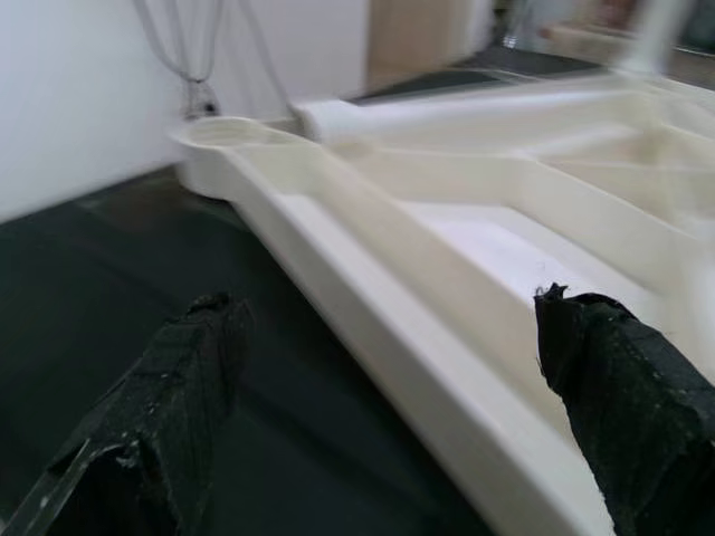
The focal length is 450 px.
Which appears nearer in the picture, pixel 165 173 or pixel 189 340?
pixel 189 340

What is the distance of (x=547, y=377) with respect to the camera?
3.87 inches

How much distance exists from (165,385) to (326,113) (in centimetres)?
20.7

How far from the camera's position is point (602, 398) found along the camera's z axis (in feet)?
0.257

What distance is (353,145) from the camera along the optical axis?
0.245 m

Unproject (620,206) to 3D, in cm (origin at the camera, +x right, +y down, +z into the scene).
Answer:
(12.8, -2.8, 22.0)

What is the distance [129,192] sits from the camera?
23.4 centimetres

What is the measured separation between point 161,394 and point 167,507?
0.64 inches

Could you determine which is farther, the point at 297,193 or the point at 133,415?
the point at 297,193

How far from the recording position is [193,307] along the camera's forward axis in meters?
0.103

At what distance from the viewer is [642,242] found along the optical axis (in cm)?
20.7

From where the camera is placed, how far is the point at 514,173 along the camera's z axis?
0.250 metres

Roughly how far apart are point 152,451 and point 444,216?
0.197 m

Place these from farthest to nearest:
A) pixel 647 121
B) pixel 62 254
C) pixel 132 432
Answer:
pixel 647 121, pixel 62 254, pixel 132 432

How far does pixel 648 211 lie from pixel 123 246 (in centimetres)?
26.8

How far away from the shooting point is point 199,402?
7.6cm

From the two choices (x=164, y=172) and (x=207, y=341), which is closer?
(x=207, y=341)

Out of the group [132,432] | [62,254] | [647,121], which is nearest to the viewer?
[132,432]

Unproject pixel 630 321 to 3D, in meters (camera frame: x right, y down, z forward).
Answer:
(0.049, 0.010, 0.081)

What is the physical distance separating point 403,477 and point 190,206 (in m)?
0.167

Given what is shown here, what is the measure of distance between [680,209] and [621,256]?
5.6cm

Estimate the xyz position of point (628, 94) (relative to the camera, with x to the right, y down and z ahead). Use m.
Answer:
(0.235, -0.148, 0.392)

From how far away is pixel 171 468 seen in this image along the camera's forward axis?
0.213 ft
